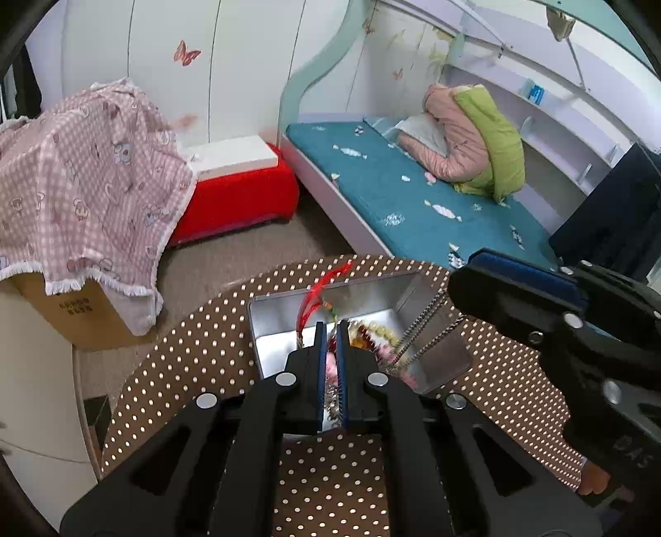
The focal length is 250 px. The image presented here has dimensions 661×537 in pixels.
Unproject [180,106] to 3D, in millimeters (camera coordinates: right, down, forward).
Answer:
(-693, -735, 845)

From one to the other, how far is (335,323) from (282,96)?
1.27 meters

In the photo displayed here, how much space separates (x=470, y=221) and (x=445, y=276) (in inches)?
31.83

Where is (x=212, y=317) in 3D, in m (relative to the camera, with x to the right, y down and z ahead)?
(-0.108, 0.047, 0.212)

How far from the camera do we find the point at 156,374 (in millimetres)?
164

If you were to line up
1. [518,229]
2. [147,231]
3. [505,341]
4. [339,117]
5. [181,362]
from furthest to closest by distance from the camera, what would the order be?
[339,117] → [518,229] → [147,231] → [505,341] → [181,362]

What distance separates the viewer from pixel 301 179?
114.7 centimetres

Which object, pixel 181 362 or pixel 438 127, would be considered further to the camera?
pixel 438 127

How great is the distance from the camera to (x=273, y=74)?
95.9 centimetres

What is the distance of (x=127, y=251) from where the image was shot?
23.13 inches

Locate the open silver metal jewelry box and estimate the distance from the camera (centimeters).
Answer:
(285, 318), 19.1 centimeters

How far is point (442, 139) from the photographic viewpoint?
106.9 centimetres

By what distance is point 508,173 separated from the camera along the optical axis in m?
0.96

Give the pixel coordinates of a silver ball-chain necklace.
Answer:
(419,321)

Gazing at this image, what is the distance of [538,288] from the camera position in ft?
0.23

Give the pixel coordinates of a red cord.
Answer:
(315, 292)

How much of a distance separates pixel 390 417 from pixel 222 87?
4.314 feet

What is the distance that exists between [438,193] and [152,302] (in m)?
1.19

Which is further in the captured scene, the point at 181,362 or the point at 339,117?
the point at 339,117

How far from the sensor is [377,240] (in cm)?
79.2
